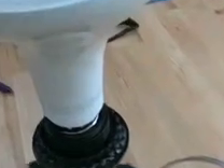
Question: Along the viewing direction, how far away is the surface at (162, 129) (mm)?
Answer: 456

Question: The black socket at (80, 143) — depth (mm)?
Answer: 194

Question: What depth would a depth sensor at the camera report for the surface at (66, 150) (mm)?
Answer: 195

